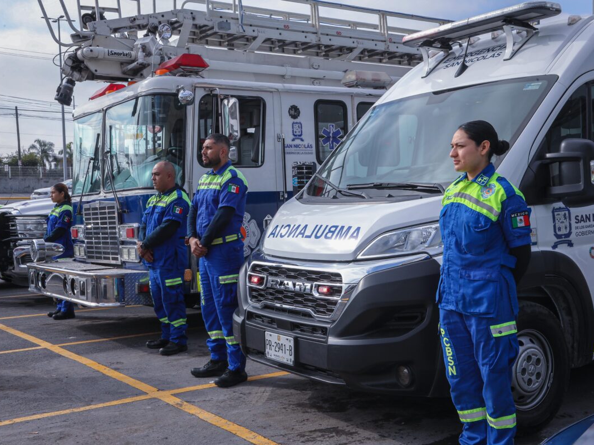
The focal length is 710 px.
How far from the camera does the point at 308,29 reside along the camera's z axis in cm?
926

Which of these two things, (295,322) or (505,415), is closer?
(505,415)

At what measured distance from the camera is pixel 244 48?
8.87 m

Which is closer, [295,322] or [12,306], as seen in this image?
[295,322]

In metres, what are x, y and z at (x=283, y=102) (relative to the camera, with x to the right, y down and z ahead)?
(-0.15, -1.38, 8.13)

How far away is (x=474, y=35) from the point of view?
5.29 metres

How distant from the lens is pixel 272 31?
8.91 meters

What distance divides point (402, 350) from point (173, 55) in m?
5.47

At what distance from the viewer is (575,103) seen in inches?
181

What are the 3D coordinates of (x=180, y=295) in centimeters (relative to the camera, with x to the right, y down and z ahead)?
(-113, 71, 690)

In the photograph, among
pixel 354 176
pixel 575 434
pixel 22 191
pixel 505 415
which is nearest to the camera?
pixel 575 434

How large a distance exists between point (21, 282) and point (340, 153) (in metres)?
7.04

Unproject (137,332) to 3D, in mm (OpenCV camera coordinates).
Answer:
(-1850, 1284, 8275)

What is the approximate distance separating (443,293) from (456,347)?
292mm

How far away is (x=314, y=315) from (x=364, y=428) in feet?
2.96

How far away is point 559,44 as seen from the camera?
467 centimetres

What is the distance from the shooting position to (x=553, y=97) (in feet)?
14.6

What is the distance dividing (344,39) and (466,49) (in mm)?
4468

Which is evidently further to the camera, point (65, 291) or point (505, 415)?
point (65, 291)

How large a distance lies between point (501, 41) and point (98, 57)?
490 cm

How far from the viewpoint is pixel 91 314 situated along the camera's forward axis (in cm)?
985

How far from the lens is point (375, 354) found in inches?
157

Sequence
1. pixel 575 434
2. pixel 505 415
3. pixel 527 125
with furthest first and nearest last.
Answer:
pixel 527 125 > pixel 505 415 > pixel 575 434
